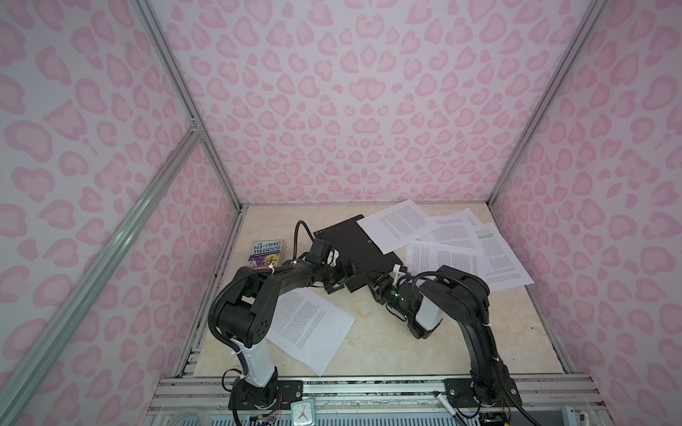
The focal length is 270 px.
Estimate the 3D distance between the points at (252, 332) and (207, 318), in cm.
7.9
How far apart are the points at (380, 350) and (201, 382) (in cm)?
53.7
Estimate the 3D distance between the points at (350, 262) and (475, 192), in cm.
73.4
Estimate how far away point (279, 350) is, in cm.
82.1
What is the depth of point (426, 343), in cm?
84.4
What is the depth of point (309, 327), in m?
0.873
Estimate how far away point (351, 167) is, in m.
1.125
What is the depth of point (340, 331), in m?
0.868
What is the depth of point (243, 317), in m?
0.490
